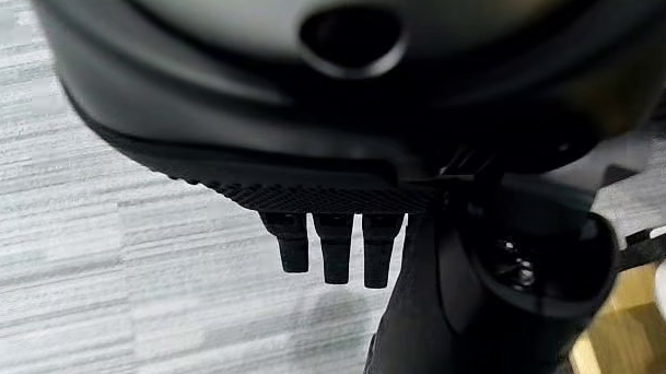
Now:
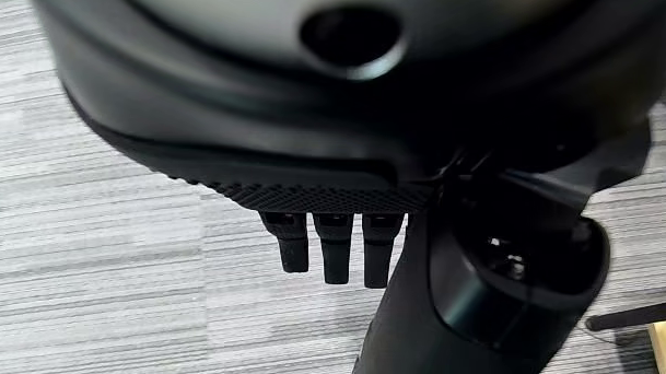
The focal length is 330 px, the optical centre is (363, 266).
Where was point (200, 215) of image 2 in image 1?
[119, 224]
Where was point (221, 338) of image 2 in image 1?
[151, 349]
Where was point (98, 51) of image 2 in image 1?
on the gripper
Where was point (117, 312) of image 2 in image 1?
[33, 332]
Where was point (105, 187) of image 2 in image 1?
[12, 201]
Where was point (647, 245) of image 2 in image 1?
hidden
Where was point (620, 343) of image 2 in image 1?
hidden
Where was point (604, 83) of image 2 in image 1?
on the gripper
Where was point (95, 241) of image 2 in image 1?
[4, 258]
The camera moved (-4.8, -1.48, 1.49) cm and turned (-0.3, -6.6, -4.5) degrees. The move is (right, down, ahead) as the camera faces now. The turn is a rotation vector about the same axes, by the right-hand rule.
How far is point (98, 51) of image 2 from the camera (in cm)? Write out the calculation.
Match in image 1: it moves with the camera, so can't triangulate
Depth by eye: about 4.2 cm
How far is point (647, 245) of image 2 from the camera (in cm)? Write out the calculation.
Match in image 1: hidden, so can't triangulate
Depth by eye: about 55.4 cm
